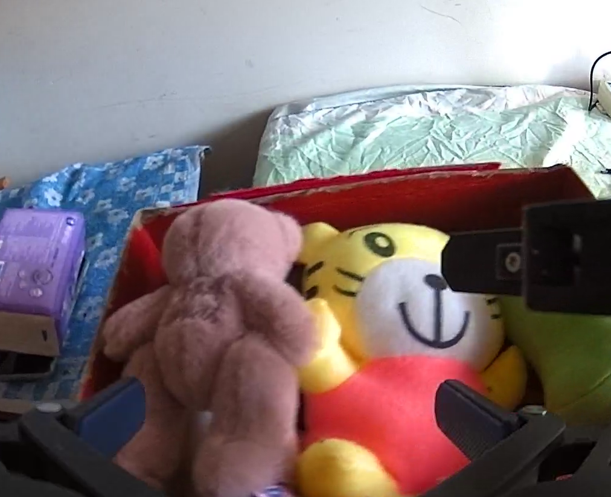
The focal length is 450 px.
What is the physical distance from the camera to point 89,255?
18.80 inches

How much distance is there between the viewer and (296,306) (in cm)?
18.2

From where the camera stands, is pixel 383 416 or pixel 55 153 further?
pixel 55 153

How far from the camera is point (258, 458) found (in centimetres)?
14.6

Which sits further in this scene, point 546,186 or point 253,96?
point 253,96

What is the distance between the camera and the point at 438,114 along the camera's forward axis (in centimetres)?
57.4

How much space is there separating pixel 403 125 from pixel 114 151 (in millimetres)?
468

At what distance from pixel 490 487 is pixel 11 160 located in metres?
0.876

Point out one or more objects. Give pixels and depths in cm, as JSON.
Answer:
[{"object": "purple carton", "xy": [24, 282], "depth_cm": 33.4}, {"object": "green plush", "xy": [577, 361], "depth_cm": 17.4}, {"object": "pink teddy bear", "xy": [215, 330], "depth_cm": 17.7}, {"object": "yellow tiger plush", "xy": [395, 330], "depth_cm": 19.8}, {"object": "blue floral cloth", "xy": [113, 197], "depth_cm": 55.7}, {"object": "red cardboard box", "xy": [402, 189], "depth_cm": 26.4}]

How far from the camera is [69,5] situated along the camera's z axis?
1.721ft

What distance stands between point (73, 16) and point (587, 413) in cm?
73.0

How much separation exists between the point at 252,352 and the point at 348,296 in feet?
0.193

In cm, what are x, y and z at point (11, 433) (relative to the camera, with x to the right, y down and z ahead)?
(-6.3, 3.9, 7.6)

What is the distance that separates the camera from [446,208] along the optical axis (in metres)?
0.272

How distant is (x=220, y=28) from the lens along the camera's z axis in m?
0.572

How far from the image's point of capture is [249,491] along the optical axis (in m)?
0.138

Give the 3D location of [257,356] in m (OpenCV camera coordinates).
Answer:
(-0.018, 0.041, 0.168)
